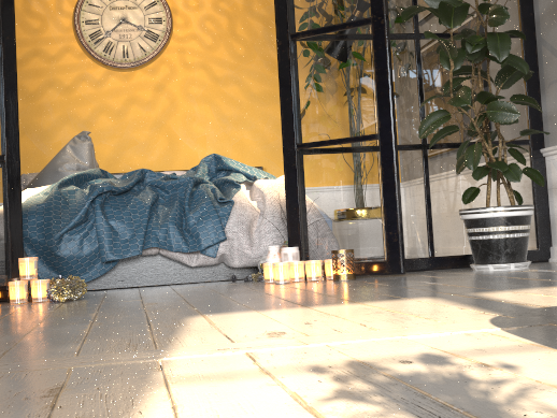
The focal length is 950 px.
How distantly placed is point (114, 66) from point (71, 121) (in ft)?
1.73

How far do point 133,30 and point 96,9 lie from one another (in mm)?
317

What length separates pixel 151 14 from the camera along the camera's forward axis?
729 cm

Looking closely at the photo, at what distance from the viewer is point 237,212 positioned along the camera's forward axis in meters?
5.10

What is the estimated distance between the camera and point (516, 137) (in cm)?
495

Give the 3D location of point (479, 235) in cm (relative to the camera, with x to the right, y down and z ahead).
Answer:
(94, 13, 440)

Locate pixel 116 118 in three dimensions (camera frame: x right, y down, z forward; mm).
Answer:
(-1217, -685, 7265)

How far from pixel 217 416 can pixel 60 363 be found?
75cm

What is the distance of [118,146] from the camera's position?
726cm

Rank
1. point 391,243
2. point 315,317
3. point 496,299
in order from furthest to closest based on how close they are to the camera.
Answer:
point 391,243 > point 496,299 > point 315,317

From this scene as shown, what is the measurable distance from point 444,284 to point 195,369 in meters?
2.07

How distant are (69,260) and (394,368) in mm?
3693

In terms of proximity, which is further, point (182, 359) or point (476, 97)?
point (476, 97)

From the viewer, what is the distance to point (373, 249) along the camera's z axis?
4.47 metres

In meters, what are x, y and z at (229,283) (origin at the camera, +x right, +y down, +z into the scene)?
(-0.25, 0.38, 4.91)

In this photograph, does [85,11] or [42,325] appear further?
[85,11]

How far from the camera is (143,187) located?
5318 mm

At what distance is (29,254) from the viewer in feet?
16.3

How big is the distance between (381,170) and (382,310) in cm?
189

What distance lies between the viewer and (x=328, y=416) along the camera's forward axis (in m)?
1.12

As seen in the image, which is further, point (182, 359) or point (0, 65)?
point (0, 65)

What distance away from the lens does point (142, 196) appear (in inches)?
204

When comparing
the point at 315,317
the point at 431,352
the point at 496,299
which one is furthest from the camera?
the point at 496,299
